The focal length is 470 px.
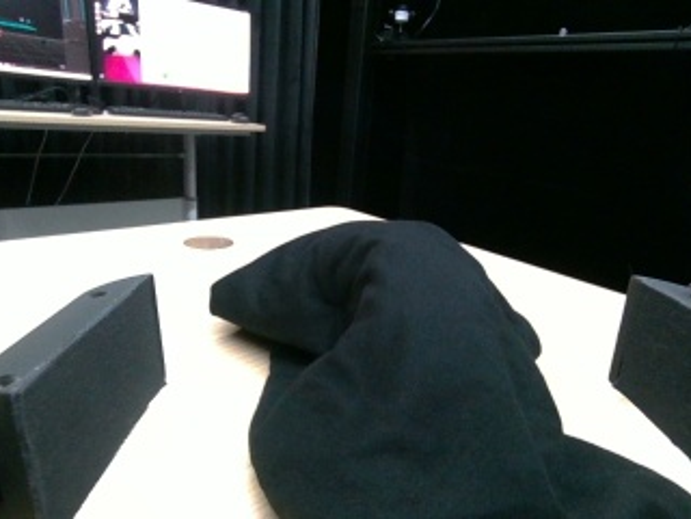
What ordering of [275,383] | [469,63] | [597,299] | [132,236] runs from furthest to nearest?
[469,63], [132,236], [597,299], [275,383]

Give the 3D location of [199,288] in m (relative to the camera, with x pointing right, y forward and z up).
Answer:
(-0.112, 0.361, -0.022)

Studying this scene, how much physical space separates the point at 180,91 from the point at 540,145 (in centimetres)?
145.5

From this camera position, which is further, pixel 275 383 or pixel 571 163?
pixel 571 163

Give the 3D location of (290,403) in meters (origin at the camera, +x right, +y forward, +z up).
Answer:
(-0.021, 0.182, -0.056)

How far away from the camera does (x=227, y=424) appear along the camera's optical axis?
0.22 metres

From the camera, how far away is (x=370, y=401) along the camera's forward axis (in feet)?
0.55

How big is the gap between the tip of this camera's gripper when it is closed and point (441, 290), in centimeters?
8.5

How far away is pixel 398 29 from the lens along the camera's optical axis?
1.57 metres

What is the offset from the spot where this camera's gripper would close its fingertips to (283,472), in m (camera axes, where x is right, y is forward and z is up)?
(-0.031, 0.053, -0.068)

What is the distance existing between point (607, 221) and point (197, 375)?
116.1 centimetres

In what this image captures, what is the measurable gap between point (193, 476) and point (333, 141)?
163.0 centimetres

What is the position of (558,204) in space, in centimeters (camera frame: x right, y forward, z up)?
(56.9, 125.1, 14.7)

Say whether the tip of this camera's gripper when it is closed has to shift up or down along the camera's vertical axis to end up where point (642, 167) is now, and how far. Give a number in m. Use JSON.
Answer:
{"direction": "up", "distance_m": 0.219}

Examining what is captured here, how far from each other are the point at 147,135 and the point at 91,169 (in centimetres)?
27.8

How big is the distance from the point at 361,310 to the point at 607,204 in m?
1.15

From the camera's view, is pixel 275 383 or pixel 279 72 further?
pixel 279 72

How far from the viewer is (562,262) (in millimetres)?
1254

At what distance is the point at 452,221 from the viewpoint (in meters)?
1.58

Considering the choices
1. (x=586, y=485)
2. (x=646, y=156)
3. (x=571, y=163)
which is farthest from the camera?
(x=571, y=163)

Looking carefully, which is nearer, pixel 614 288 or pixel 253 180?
pixel 614 288

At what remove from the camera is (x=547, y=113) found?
1.25 metres

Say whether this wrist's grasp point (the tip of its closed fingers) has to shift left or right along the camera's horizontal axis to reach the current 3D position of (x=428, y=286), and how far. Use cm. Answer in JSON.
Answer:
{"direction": "right", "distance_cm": 2.5}

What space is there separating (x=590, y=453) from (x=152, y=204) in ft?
6.92

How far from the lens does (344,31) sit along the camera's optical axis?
1.61 meters

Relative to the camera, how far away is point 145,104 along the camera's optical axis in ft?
6.80

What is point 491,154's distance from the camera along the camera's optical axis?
141.6cm
